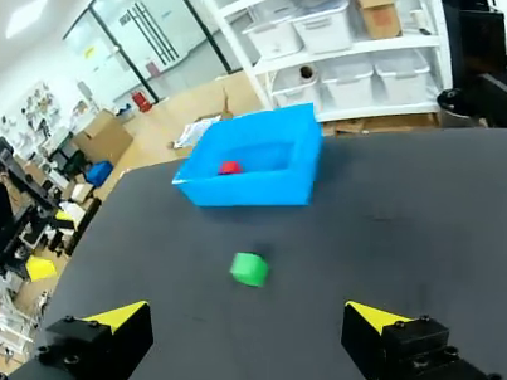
**How wide must the gripper open to fit around the green cube seen at (249, 268) in mm? Roughly is fine.**
around 43 mm

**Camera-to-blue plastic box seen at (274, 145) range in mm? Roughly is fine.**
around 500 mm

